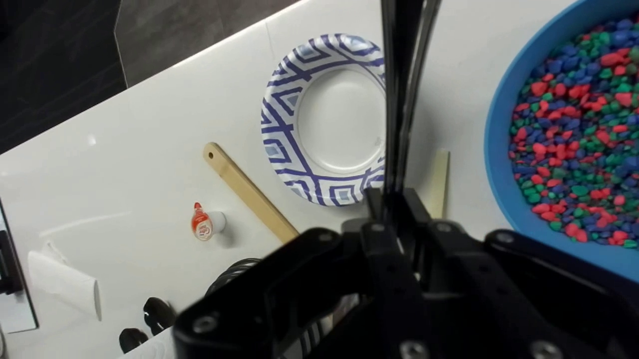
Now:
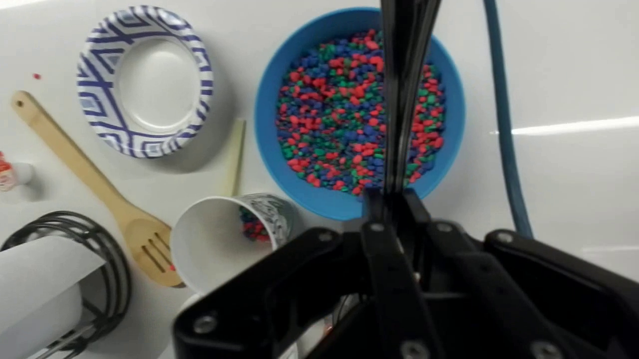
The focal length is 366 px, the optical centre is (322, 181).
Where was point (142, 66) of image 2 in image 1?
[321, 102]
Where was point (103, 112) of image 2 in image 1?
[287, 158]
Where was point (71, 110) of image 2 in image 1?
[255, 157]
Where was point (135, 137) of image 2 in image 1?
[321, 182]
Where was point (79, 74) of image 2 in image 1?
[262, 121]
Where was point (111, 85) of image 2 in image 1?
[291, 127]
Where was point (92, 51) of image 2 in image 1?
[273, 95]
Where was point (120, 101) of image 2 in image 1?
[301, 144]
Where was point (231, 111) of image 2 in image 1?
[430, 142]
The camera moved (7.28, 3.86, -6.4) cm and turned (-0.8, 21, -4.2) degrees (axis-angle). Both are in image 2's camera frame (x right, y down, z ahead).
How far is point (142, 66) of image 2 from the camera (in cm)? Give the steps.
Same point in image 1: (321, 102)
Lens distortion: small
Without the rotation = (321, 102) rotated by (0.8, -21, 4.2) degrees = (187, 86)
Shift in x = 187 - 142 = 45 px
Pixels from centre = 187 - 322 = -135 px
Depth = (focal length · move right - pixels from centre · move ahead) / shift = (366 · 7.28 - (-135) · (-6.4)) / 45 = (2664.48 - 864) / 45 = 1800.48 / 45 = 40.0 cm
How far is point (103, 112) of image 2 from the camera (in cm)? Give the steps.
Same point in image 1: (287, 158)
Lens distortion: small
Without the rotation = (287, 158) rotated by (0.8, -21, 4.2) degrees = (142, 142)
Shift in x = 142 - 103 = 39 px
Pixels from centre = 142 - 322 = -180 px
Depth = (focal length · move right - pixels from centre · move ahead) / shift = (366 · 7.28 - (-180) · (-6.4)) / 39 = (2664.48 - 1152) / 39 = 1512.48 / 39 = 38.8 cm
